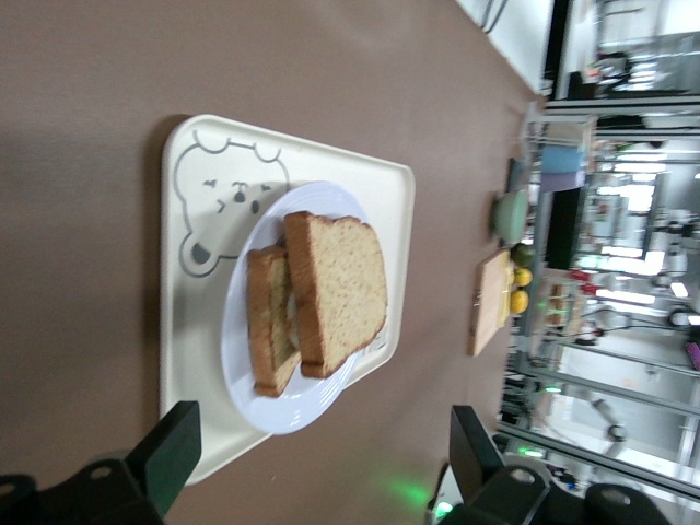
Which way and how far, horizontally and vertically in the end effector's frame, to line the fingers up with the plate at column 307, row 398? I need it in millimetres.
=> left 33, then down 83
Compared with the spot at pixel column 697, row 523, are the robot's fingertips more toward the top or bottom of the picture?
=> Top.
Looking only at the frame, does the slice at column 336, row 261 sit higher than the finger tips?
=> Yes.
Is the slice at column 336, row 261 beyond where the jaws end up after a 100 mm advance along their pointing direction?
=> Yes.
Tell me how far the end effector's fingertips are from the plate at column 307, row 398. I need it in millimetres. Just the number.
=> 247
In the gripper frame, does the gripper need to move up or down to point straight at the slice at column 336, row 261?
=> up
